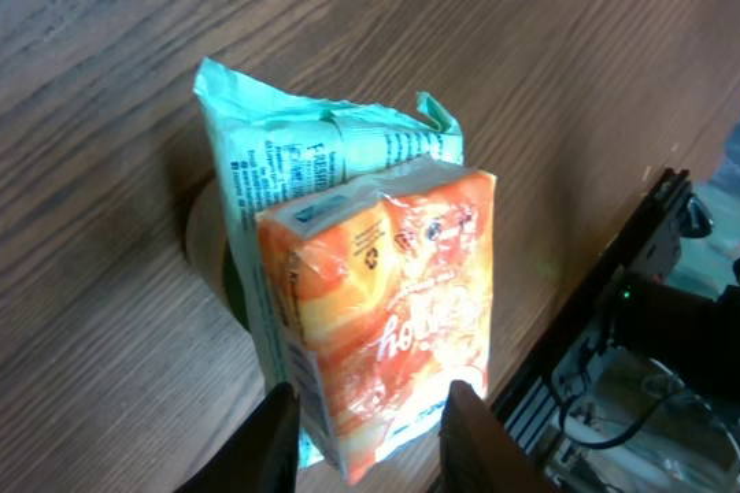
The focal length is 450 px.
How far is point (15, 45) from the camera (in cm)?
15.4
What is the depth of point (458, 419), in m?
0.075
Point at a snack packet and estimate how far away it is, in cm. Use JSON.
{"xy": [378, 245], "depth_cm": 9.5}
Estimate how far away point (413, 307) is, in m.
0.107
